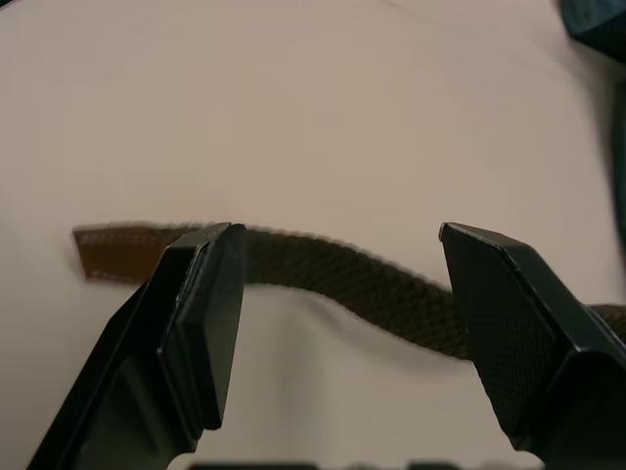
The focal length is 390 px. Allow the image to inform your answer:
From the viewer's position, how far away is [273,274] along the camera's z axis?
13.3 cm

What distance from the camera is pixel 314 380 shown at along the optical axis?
143 millimetres

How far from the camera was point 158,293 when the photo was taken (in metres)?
0.061

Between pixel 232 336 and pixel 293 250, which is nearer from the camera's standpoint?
pixel 232 336

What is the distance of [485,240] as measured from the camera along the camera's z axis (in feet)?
0.247

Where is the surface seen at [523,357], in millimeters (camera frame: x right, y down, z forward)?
(35, 20, 63)

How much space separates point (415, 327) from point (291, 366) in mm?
50

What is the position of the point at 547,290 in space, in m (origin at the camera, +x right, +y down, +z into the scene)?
(0.038, 0.009, 0.062)

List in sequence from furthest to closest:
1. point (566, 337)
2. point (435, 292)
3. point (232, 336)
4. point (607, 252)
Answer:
1. point (607, 252)
2. point (435, 292)
3. point (232, 336)
4. point (566, 337)

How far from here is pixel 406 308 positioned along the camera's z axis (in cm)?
12.2

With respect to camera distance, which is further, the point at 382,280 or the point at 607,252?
the point at 607,252

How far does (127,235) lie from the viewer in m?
0.127

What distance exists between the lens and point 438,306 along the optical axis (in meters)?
0.119

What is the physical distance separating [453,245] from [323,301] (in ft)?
0.233

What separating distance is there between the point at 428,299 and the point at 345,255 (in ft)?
0.097

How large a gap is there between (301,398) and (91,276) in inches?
3.55

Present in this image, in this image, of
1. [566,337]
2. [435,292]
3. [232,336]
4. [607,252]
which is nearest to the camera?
[566,337]

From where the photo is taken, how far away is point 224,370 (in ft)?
0.230

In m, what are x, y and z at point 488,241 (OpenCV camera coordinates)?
(0.034, 0.001, 0.074)

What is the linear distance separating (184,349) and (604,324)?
0.064m

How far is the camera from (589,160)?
22.9cm

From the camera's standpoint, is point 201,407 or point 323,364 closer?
point 201,407

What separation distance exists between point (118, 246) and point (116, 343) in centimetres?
7.9
